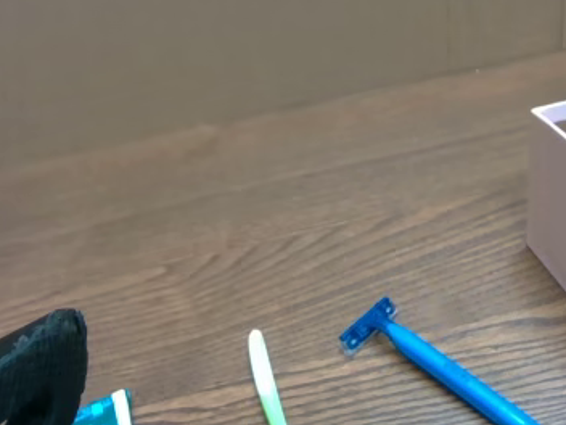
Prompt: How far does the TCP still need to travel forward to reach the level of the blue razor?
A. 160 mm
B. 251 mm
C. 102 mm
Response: C

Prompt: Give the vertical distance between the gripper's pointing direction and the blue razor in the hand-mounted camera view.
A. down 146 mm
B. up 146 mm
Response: A

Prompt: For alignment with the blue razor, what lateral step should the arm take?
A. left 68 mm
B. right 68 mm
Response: B

